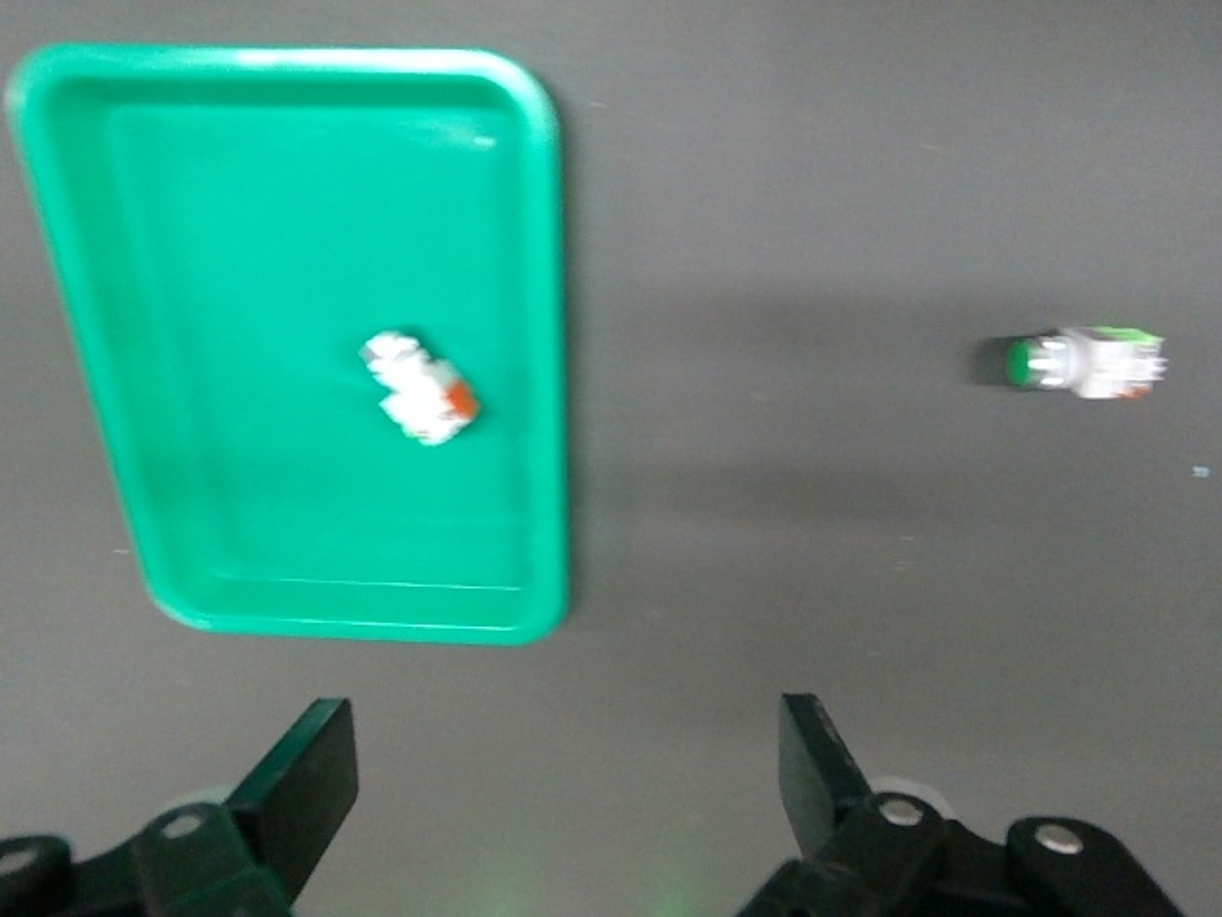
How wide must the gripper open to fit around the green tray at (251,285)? Maybe 0.270 m.
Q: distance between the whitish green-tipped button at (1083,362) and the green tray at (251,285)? Estimated: 0.448 m.
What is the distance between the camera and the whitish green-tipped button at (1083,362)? About 0.376 m from the camera.
